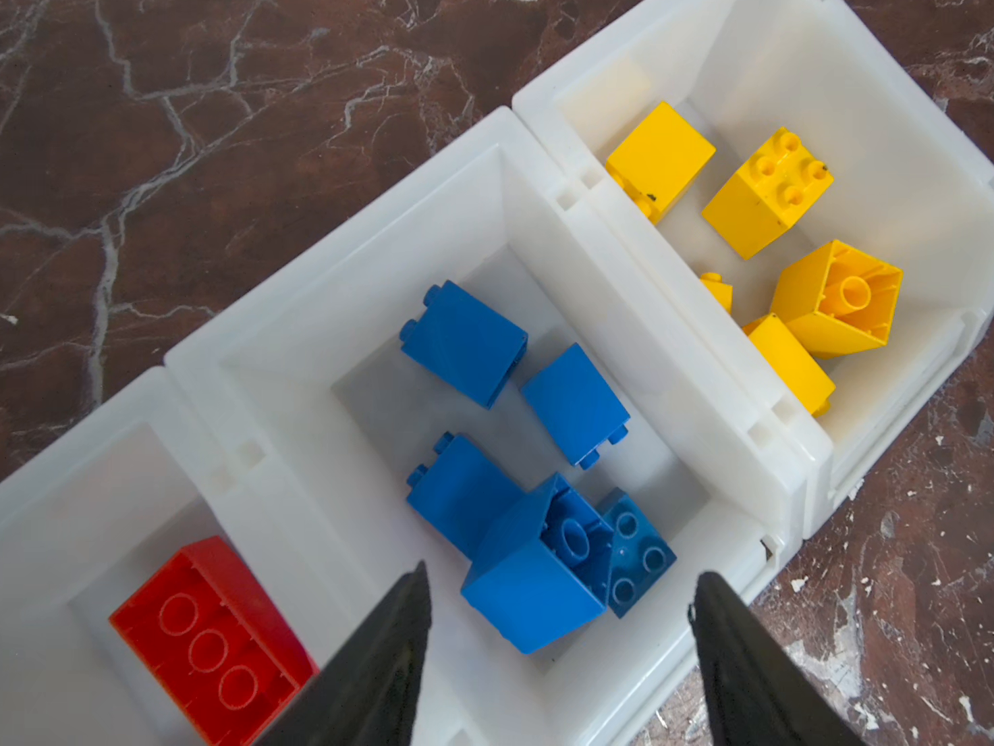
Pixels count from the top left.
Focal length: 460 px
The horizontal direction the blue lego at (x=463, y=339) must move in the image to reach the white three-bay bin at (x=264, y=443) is left.
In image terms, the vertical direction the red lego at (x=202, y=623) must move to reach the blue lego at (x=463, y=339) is up.
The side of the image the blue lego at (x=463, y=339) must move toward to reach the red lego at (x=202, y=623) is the left.
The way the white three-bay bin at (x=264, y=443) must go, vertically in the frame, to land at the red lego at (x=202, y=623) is down.
